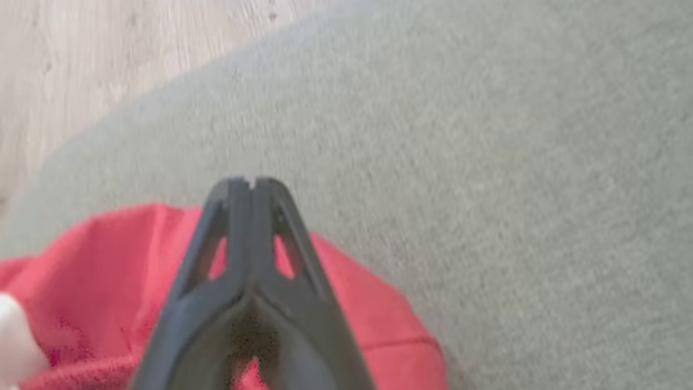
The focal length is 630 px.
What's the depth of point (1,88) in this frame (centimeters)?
Depth: 98.4 centimeters.
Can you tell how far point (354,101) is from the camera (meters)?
About 0.268 meters from the camera.
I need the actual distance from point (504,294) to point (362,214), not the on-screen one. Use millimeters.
Around 57 millimeters.
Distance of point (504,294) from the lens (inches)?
About 8.2 inches.
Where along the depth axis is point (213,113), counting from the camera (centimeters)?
I'd estimate 29.9 centimeters.
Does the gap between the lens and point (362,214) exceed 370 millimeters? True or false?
False
